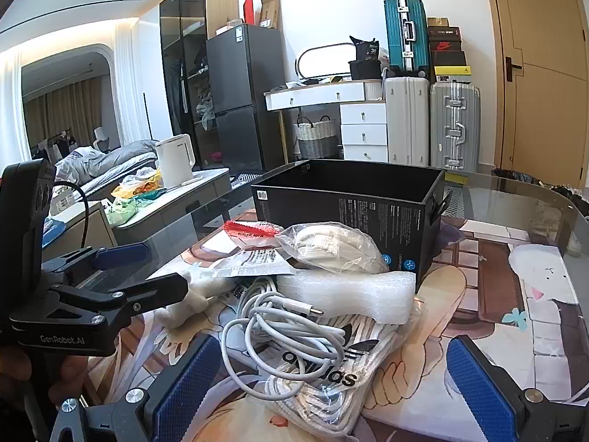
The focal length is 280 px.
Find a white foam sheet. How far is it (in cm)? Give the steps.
Position in the image: (348, 294)
Edges: (344, 315), (346, 271)
Apparent span = sqrt((346 - 344)^2 + (315 - 271)^2) = 44 px
True span: about 2.6 cm
Depth = focal length * true span / apparent span = 280 * 2.6 / 44 = 16.5 cm
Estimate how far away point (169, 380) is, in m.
0.069
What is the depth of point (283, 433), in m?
0.128
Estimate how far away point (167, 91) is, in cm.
218.4
